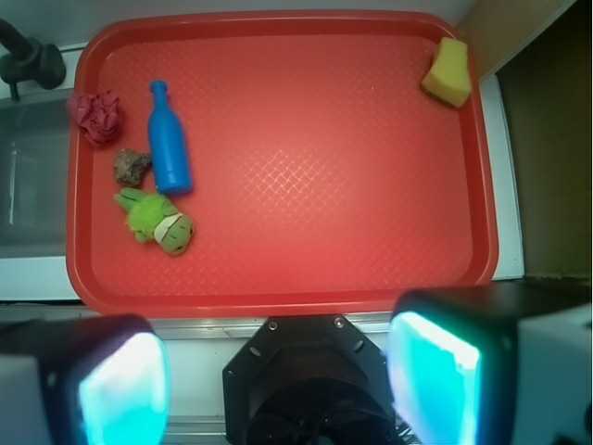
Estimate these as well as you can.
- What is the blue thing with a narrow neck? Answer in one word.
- Bottle
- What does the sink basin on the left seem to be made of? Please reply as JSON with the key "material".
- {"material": "metal"}
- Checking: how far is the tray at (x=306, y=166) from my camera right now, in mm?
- About 302 mm from the camera.
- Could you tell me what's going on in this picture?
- A camera looks down on a red tray holding a few small items, including a blue bottle, a green plush toy and a yellow sponge-like block, with a sink to the left and parts of a gripper at the bottom.
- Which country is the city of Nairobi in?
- Nairobi is in Kenya.
